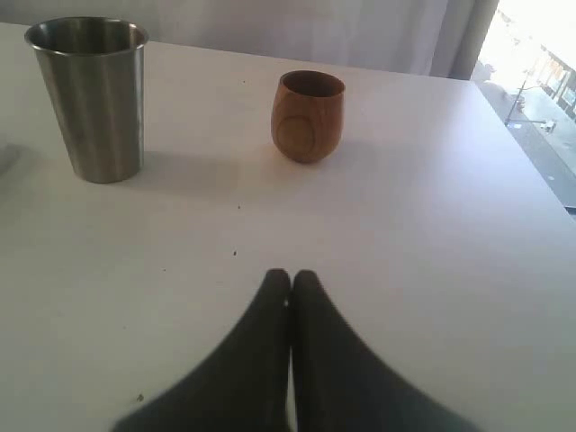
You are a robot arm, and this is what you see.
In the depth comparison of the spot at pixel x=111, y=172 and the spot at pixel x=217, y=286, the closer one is the spot at pixel x=217, y=286.
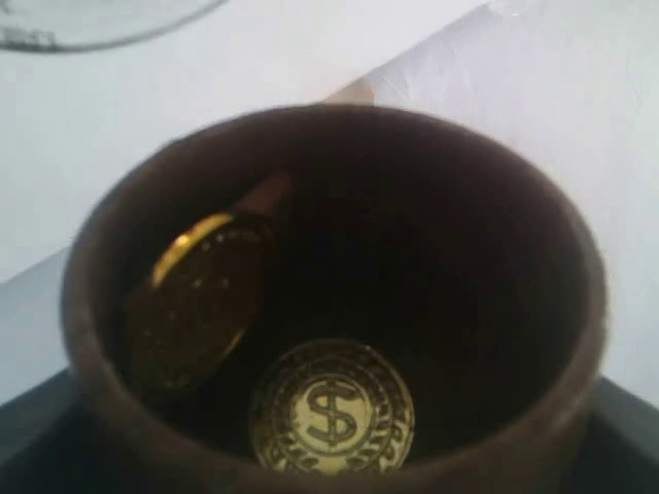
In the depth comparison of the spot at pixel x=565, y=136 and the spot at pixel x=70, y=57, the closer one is the spot at pixel x=70, y=57.
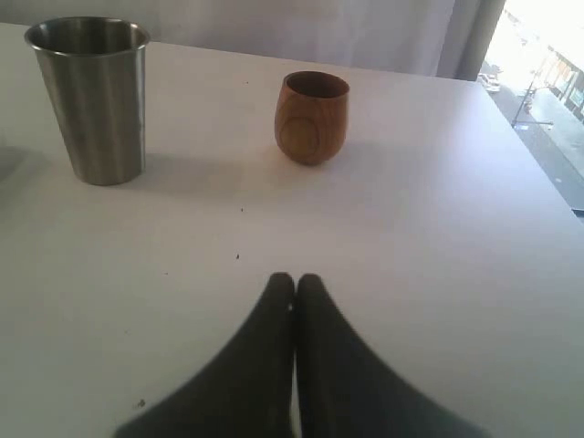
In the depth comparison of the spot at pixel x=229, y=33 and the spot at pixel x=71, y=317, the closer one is the spot at pixel x=71, y=317.
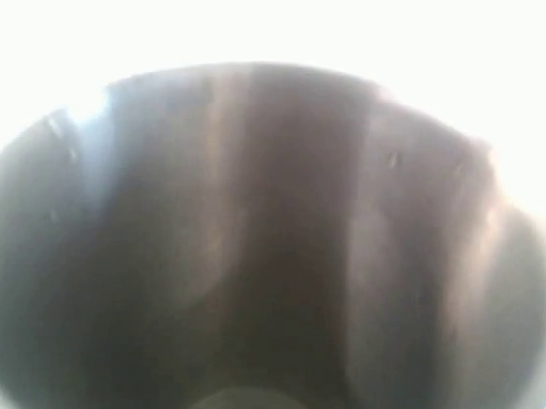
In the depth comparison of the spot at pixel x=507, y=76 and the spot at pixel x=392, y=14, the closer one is the spot at pixel x=507, y=76.
